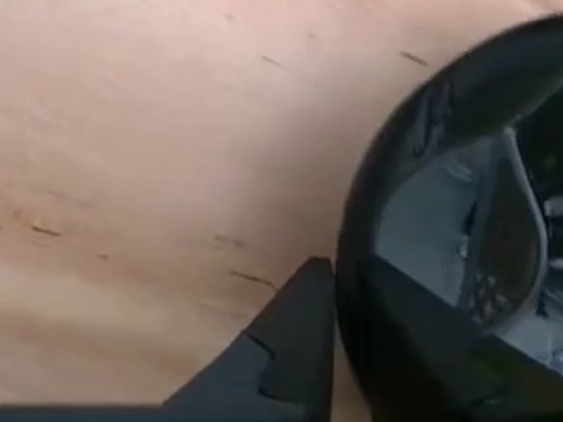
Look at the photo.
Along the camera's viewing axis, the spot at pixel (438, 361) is 6.8 cm out.
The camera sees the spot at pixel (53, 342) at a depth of 9.5 cm.
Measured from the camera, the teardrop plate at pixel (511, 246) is 11.0 cm away.
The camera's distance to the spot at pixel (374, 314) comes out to 8.9 cm.
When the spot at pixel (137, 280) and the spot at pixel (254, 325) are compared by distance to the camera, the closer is the spot at pixel (254, 325).
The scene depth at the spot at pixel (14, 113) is 9.0 cm.
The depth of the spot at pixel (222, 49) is 10.4 cm.
